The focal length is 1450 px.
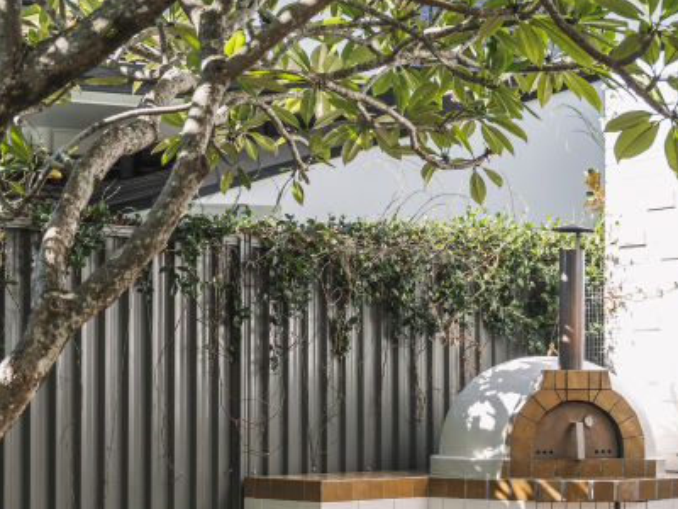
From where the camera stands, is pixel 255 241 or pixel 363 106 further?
pixel 255 241

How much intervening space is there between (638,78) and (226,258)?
11.4 ft

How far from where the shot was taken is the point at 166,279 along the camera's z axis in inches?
257

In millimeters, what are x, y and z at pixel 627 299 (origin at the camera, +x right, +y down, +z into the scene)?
(1478, 232, 7420)

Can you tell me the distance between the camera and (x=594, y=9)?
363cm

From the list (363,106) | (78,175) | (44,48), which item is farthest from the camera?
(363,106)

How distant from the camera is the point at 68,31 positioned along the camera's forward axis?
3214mm

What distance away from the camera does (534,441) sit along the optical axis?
261 inches

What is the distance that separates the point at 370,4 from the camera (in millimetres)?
4731

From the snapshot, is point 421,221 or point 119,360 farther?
point 421,221

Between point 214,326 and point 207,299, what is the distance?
0.42 feet

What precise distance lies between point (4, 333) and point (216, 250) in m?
1.16

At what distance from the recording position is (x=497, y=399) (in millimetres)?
6788

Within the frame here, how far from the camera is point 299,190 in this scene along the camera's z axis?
19.6ft

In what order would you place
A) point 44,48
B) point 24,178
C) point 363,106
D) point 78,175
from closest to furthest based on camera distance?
point 44,48 → point 78,175 → point 363,106 → point 24,178

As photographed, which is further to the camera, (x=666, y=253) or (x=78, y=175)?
(x=666, y=253)

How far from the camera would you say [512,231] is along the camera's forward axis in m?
7.69

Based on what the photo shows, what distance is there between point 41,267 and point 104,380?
2.25 metres

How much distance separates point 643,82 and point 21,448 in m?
3.40

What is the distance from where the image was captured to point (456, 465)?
6.81 m

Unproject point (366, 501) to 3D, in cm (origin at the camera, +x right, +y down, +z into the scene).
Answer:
(13, 112, 652)

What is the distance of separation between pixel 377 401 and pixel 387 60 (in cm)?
316

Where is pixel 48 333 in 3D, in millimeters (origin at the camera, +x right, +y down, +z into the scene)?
(-767, 208, 3802)
